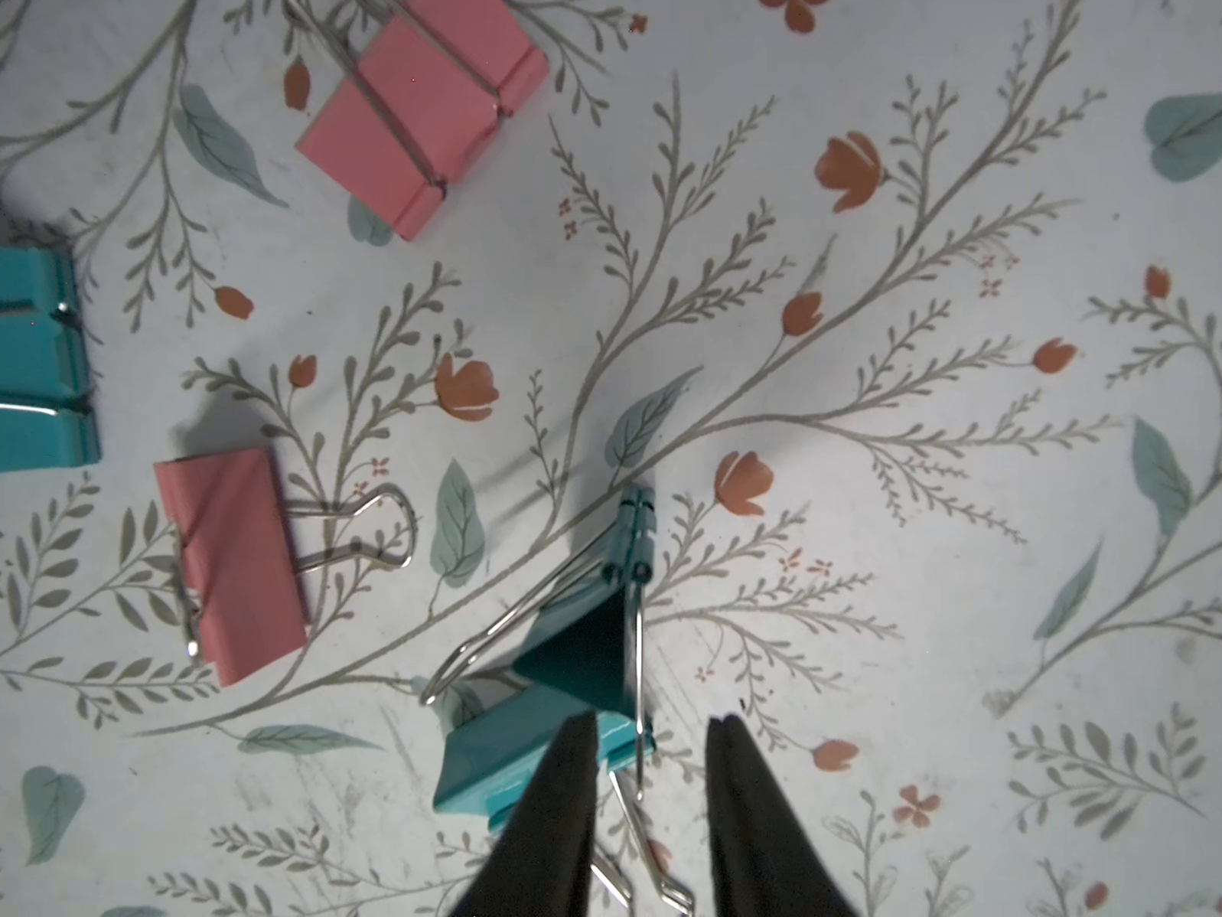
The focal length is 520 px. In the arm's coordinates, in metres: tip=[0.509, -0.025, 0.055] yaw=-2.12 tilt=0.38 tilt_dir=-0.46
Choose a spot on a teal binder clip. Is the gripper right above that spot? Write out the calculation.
Teal binder clip: at (590, 654)
Spot straight below the gripper: (666, 638)
Offset right in the picture ~ -0.012 m
Offset up in the picture ~ 0.018 m (measured in the arm's xy plane; from this camera angle, the point appears below the landing spot)
Picture right, in the arm's axes = (cos(yaw), sin(yaw)) = (cos(-2.12), sin(-2.12)) = (-0.522, -0.853)
Picture up, in the arm's axes = (-sin(yaw), cos(yaw)) = (0.853, -0.522)
Move = offset right * picture right + offset up * picture up = -0.012 * (-0.522, -0.853) + 0.018 * (0.853, -0.522) = (0.022, 0.001) m
Target = tip + move = (0.509, -0.025) + (0.022, 0.001) = (0.531, -0.024) m
Length of the move = sqrt(0.022**2 + 0.001**2) = 0.022 m
Lined up (within 0.02 m)? 0.022 >= 0.02, so no
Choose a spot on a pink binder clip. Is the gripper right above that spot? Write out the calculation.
Pink binder clip: at (452, 66)
Spot straight below the gripper: (666, 638)
Offset right in the picture ~ -0.047 m
Offset up in the picture ~ 0.125 m
Picture right, in the arm's axes = (cos(yaw), sin(yaw)) = (cos(-2.12), sin(-2.12)) = (-0.522, -0.853)
Picture up, in the arm's axes = (-sin(yaw), cos(yaw)) = (0.853, -0.522)
Move = offset right * picture right + offset up * picture up = -0.047 * (-0.522, -0.853) + 0.125 * (0.853, -0.522) = (0.131, -0.025) m
Target = tip + move = (0.509, -0.025) + (0.131, -0.025) = (0.640, -0.050) m
Length of the move = sqrt(0.131**2 + (-0.025)**2) = 0.133 m
Lined up (within 0.02 m)? 0.133 >= 0.02, so no
